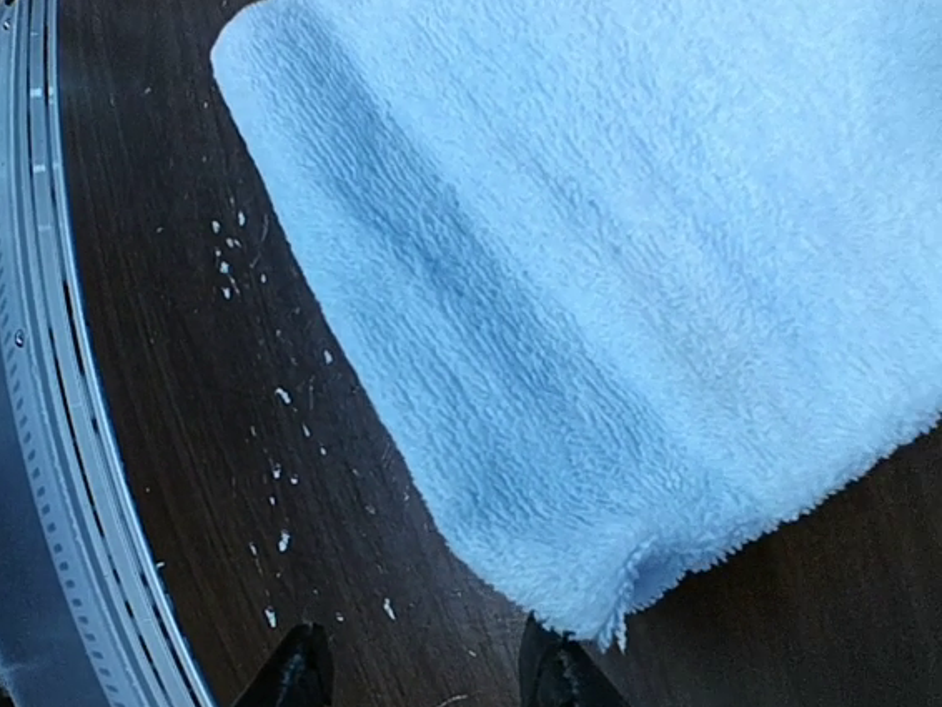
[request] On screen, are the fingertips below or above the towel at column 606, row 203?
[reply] Below
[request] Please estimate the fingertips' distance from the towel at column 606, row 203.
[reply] About 8.8 centimetres
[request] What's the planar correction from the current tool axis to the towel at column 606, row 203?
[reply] 3.3 centimetres right / 7.2 centimetres up
